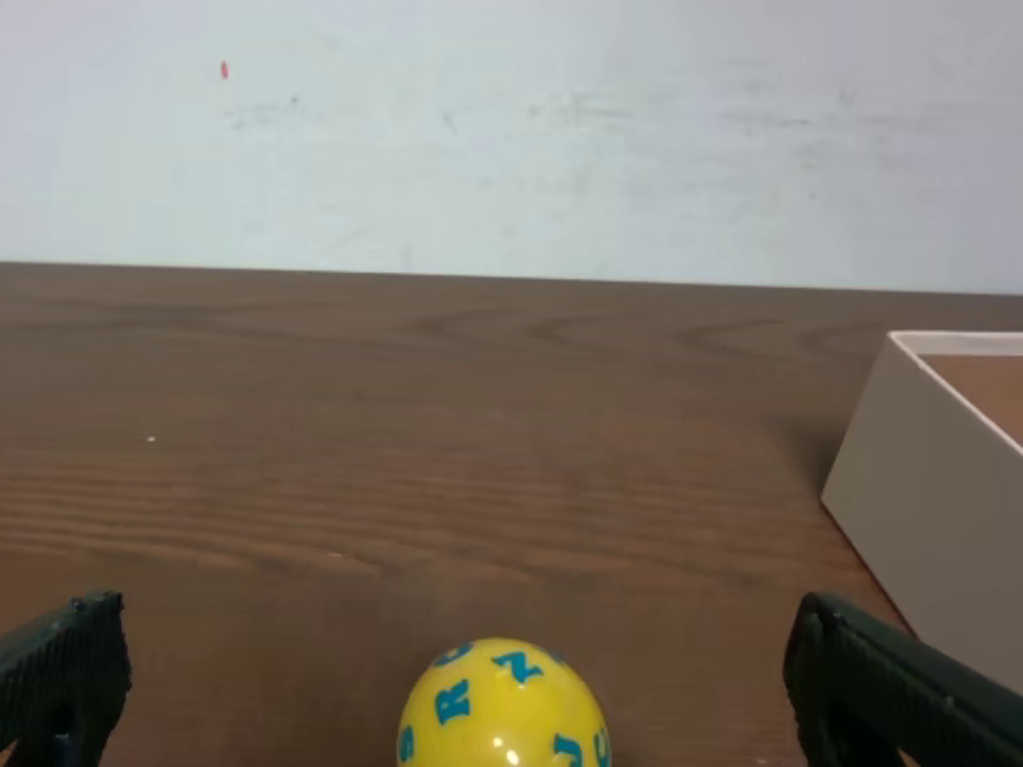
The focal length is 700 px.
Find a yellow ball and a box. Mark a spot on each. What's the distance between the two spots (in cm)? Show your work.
Yellow ball: at (501, 710), depth ≈ 20.0 cm
Box: at (977, 482), depth ≈ 27.0 cm
Difference across the image ≈ 20.1 cm
Depth difference = 27.0 − 20.0 = 7.0 cm
Distance = √(difference across the image² + depth difference²) = √(20.1² + 7.0²) = 21.3 cm
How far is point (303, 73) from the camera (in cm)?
51.8
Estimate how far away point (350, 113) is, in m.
0.532
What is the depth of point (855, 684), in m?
0.079
